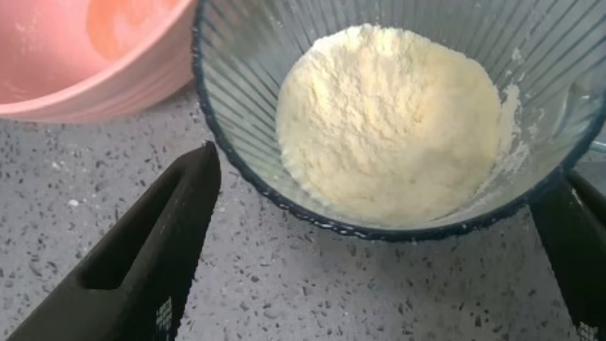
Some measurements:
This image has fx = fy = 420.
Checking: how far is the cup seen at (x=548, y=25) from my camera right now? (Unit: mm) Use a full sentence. The estimated depth of the cup seen at (x=548, y=25) from the camera is 98 millimeters.
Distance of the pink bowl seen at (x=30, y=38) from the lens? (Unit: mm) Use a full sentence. The depth of the pink bowl seen at (x=30, y=38) is 211 millimeters.
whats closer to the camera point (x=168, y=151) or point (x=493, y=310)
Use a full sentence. Between point (x=168, y=151) and point (x=493, y=310), the lens is nearest to point (x=493, y=310).
